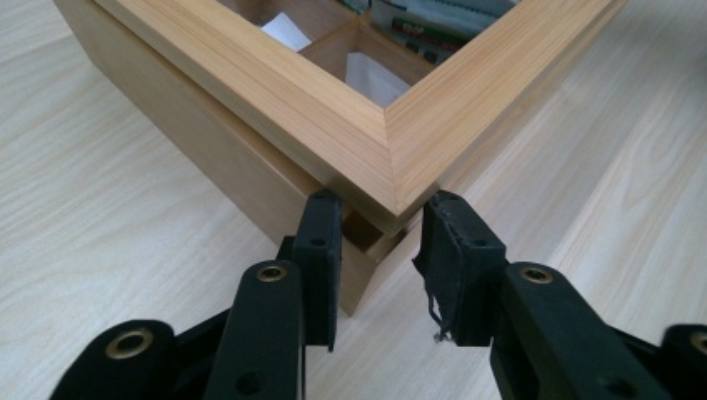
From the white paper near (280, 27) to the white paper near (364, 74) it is 5.5 centimeters.
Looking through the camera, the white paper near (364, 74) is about 17.1 centimeters away.
